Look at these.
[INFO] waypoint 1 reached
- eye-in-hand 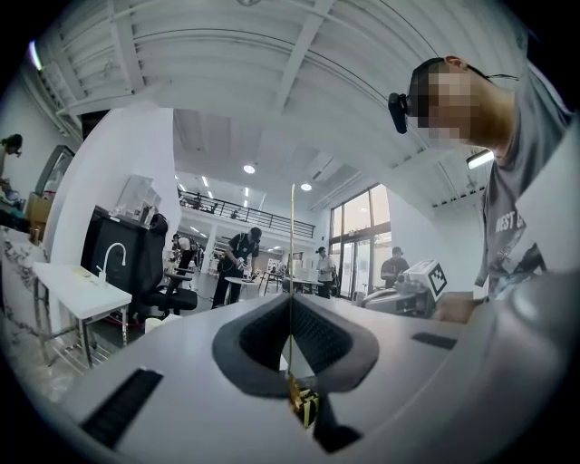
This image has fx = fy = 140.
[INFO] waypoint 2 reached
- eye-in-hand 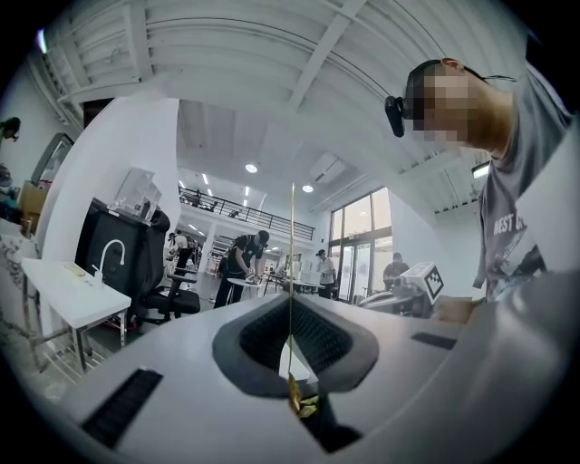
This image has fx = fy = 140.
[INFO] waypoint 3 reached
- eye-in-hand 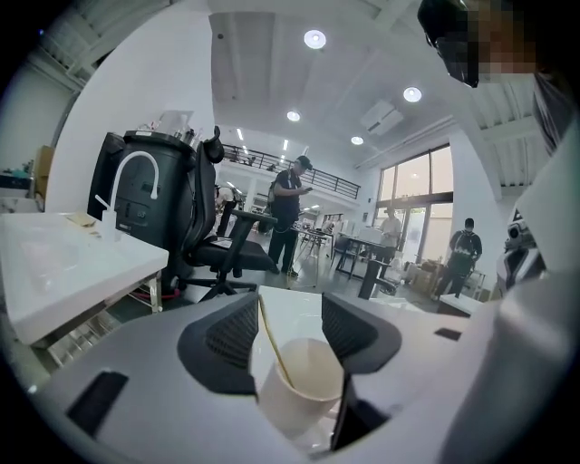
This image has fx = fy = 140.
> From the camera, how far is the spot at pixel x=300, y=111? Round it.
Around 4.5m.
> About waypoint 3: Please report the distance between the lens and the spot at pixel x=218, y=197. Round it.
Around 2.9m.
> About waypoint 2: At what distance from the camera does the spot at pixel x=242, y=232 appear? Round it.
Around 6.3m.
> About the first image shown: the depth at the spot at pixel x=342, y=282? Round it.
Around 5.3m.
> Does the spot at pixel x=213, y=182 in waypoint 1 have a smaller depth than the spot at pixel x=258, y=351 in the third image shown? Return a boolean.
False
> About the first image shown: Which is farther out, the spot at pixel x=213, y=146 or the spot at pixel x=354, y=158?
The spot at pixel x=213, y=146.
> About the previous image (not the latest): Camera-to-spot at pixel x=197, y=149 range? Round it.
Around 5.5m.
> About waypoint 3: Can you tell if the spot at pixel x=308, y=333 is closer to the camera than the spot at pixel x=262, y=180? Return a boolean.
True
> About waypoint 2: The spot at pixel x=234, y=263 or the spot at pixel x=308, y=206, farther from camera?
The spot at pixel x=308, y=206.
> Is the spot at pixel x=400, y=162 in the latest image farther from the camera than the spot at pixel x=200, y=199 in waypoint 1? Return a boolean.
False
